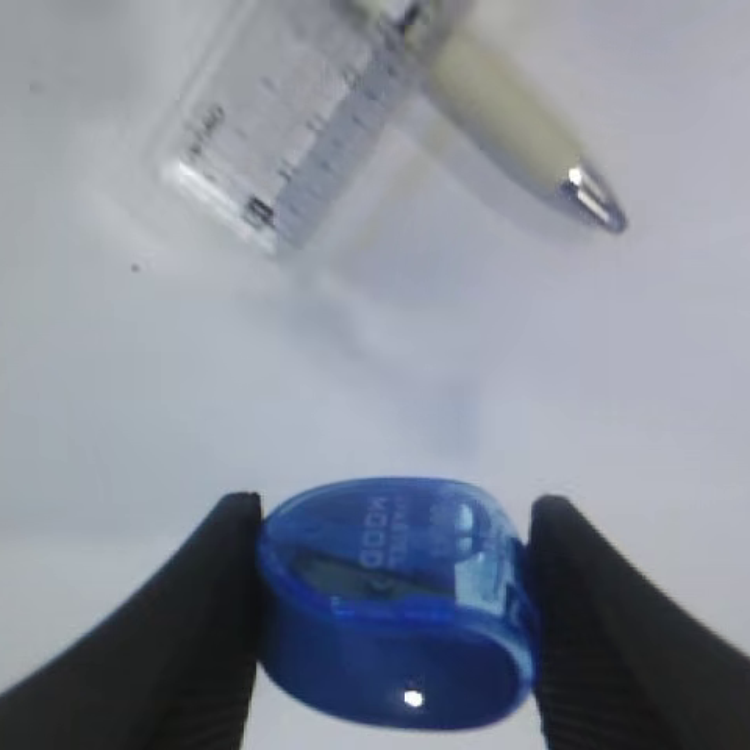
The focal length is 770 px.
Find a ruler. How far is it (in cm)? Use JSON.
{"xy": [294, 94], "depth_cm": 14.2}
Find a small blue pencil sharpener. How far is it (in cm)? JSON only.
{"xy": [402, 624], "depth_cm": 9.0}
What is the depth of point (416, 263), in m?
0.158
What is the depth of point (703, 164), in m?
0.147
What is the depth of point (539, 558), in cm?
10.2
